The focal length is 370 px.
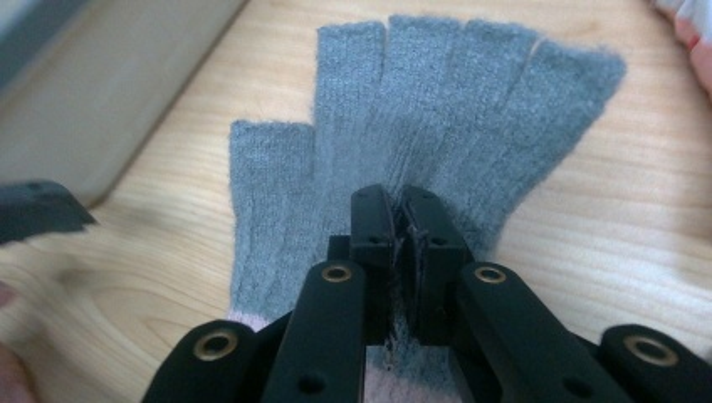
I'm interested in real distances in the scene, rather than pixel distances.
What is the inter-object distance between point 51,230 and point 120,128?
8.7cm

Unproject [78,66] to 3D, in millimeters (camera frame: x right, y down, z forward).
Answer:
(-138, -67, 180)

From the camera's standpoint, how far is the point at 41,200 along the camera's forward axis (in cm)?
13.1

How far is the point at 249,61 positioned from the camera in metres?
0.244

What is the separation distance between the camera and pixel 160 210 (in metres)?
0.204

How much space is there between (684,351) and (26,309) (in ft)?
0.879

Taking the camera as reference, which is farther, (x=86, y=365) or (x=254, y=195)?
(x=86, y=365)

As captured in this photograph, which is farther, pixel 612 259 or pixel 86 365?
pixel 86 365

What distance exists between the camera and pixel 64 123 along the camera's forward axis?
0.182 metres

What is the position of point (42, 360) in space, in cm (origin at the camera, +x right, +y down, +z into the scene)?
(-15.4, 7.8, 17.9)

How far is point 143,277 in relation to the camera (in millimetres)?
187

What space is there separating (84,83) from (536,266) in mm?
232

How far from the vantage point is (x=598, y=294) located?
139 millimetres

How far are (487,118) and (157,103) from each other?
0.208 meters

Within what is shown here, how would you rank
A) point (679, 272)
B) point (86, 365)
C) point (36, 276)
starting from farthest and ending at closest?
point (36, 276)
point (86, 365)
point (679, 272)

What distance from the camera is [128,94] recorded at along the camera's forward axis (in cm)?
20.9

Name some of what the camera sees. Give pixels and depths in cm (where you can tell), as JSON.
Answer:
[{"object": "pink cuff", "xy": [407, 388]}, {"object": "grey plastic bin", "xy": [86, 86], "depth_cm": 18.6}]

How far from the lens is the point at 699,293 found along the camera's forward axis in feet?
0.433
